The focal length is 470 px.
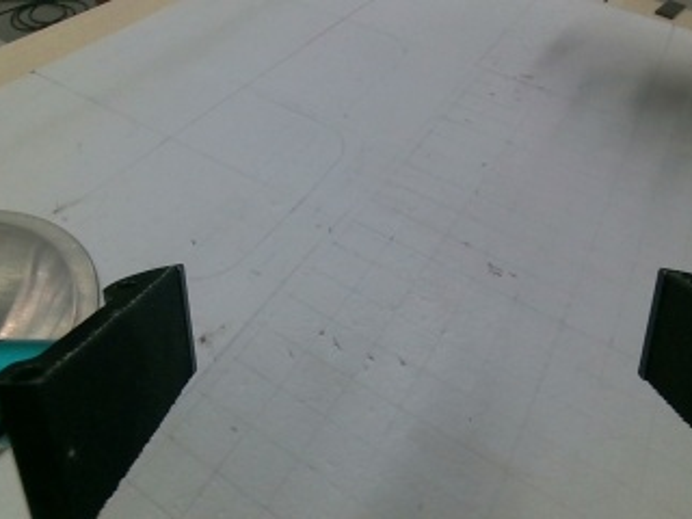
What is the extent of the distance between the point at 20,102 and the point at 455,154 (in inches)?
11.22

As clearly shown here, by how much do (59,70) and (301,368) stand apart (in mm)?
292

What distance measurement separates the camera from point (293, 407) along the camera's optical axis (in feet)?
0.636

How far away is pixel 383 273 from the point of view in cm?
23.8

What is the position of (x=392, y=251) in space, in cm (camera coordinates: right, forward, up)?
(2.5, 24.7, 0.4)

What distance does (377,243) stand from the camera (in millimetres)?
251

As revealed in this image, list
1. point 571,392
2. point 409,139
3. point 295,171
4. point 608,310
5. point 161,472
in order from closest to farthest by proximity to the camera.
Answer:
1. point 161,472
2. point 571,392
3. point 608,310
4. point 295,171
5. point 409,139

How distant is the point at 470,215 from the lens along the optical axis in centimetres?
26.6

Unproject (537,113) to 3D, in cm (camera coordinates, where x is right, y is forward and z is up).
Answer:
(13.9, 33.2, 10.6)

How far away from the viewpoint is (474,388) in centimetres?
20.1

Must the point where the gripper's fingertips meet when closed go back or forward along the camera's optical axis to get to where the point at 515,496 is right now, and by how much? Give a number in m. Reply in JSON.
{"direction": "forward", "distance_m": 0.061}

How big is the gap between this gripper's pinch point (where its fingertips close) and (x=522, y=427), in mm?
115

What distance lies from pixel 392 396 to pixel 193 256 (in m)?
0.122

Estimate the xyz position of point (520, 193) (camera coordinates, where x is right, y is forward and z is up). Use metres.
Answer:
(0.106, 0.279, 0.040)

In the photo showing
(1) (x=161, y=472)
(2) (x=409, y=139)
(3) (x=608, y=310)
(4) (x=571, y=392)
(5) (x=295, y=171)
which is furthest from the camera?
(2) (x=409, y=139)

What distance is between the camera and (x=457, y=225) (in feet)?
0.854

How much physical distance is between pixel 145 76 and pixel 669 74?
414mm

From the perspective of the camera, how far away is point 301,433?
0.187m

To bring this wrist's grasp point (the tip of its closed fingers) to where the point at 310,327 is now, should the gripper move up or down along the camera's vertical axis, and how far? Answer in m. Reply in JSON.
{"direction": "down", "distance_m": 0.024}

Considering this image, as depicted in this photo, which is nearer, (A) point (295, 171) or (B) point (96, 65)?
(A) point (295, 171)

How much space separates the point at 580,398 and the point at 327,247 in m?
0.139

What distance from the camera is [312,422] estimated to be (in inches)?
7.47

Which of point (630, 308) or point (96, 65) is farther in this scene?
point (96, 65)

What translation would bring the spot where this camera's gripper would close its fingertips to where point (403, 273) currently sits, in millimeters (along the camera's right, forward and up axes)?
(14, 125, 0)

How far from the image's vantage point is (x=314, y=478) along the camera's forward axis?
0.580 ft

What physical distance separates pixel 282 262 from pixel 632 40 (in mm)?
392

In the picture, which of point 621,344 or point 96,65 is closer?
point 621,344
